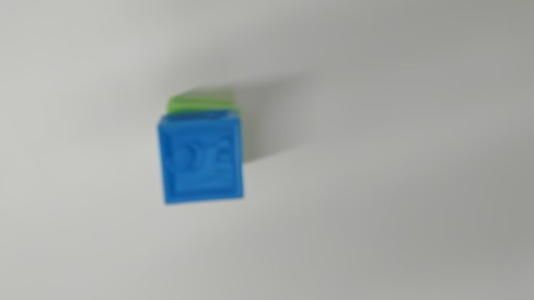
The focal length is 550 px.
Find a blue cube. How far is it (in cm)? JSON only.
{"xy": [200, 142], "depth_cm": 36.0}
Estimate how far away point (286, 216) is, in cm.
48.0
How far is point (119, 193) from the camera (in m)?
0.47
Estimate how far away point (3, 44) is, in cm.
44.1
